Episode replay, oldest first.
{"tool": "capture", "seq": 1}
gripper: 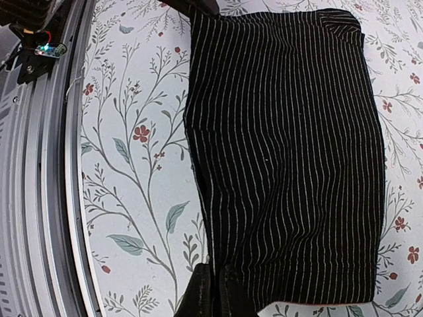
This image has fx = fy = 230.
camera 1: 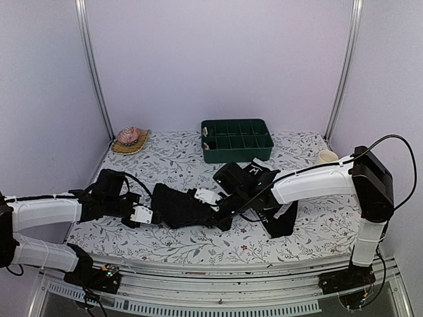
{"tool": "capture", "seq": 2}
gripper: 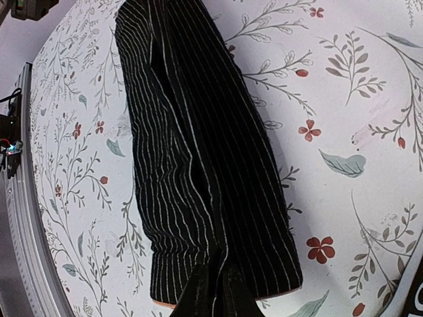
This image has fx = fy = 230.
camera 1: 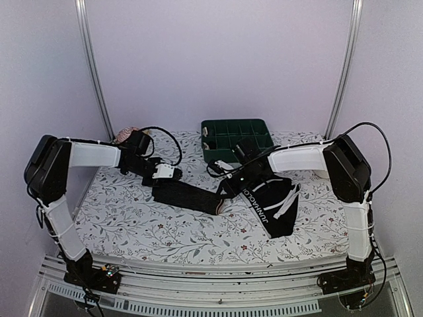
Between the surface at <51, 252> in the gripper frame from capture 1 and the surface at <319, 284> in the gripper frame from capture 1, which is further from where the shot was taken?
the surface at <51, 252> in the gripper frame from capture 1
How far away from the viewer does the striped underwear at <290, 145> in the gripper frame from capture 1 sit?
roughly 0.165m
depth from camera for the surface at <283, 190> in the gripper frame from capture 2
roughly 0.123m
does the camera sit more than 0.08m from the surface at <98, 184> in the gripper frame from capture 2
yep
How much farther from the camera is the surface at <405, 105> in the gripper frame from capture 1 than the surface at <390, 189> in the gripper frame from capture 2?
0.077m
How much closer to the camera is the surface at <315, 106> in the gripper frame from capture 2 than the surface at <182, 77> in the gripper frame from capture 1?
0.079m
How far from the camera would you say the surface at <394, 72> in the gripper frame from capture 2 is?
roughly 0.102m
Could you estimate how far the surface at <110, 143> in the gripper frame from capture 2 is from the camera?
roughly 0.191m
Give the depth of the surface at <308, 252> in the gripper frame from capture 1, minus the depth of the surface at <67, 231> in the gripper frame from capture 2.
-0.065m
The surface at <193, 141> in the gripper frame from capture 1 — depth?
roughly 0.170m
